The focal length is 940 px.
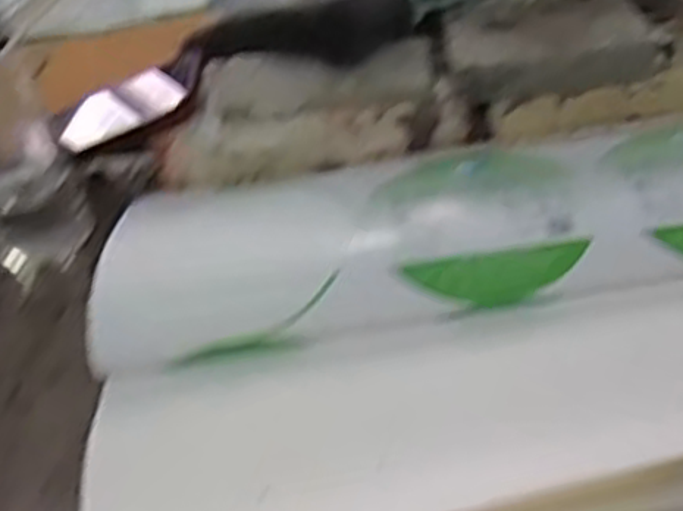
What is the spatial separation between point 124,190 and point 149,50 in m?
0.177

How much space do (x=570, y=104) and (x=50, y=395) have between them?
15.82 inches

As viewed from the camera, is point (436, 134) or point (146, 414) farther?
point (436, 134)

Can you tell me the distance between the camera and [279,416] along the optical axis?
21.41 inches

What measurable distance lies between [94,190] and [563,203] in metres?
0.366

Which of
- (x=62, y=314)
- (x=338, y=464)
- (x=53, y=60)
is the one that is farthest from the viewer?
(x=53, y=60)

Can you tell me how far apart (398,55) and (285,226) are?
173 mm

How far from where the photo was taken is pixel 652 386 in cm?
53.4

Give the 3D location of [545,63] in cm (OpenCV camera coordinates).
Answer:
(14.8, -13.9, 65.9)

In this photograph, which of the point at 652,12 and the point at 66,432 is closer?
the point at 66,432

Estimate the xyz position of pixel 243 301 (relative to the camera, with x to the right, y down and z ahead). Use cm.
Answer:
(-5.9, 2.7, 59.9)

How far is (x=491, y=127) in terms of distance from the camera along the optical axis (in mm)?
696

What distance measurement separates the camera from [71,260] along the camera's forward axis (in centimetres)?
69.1

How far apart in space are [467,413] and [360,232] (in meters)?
0.137

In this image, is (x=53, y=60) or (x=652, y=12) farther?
(x=53, y=60)

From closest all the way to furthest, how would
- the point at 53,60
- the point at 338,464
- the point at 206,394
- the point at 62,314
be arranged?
the point at 338,464 < the point at 206,394 < the point at 62,314 < the point at 53,60

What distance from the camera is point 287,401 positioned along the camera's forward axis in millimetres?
550

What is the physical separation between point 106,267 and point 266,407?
153 mm

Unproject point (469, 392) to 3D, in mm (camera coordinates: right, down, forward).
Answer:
(74, 78, 541)

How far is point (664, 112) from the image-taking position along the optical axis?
69.2 centimetres

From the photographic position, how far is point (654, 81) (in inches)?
26.57

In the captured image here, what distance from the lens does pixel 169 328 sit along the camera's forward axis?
603mm

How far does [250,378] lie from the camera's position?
0.569 metres
